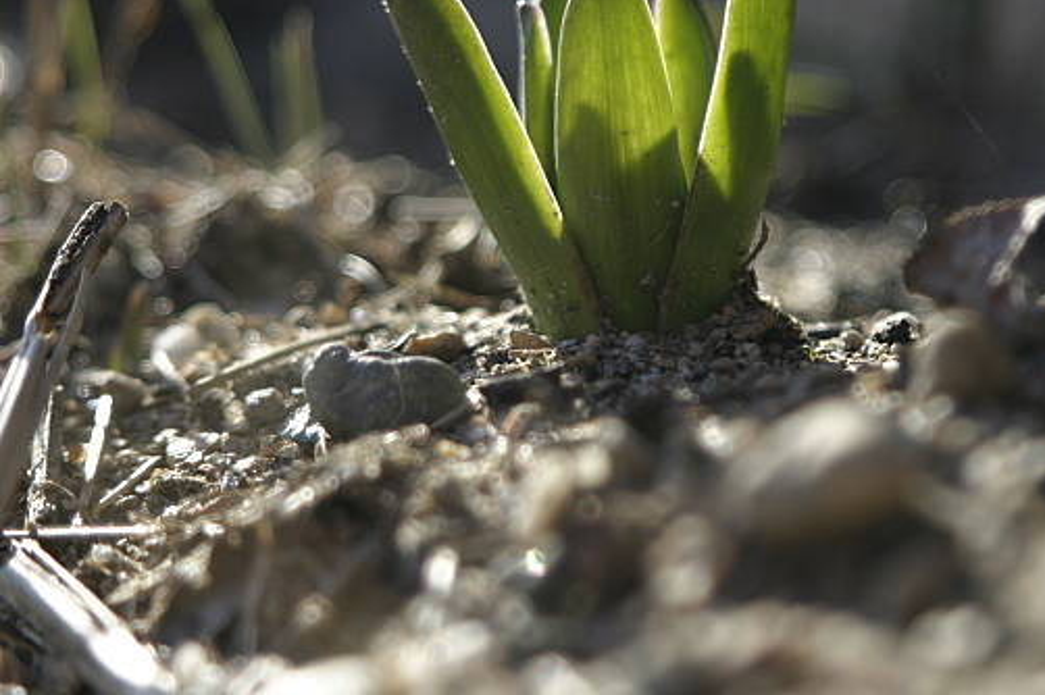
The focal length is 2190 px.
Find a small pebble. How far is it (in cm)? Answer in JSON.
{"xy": [819, 473], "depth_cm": 26.3}
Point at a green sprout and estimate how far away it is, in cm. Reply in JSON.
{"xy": [613, 123], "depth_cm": 35.4}
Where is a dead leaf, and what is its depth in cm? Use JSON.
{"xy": [979, 250], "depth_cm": 33.1}
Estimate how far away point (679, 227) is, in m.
0.37
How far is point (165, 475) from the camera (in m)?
0.36
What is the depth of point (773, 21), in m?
0.35
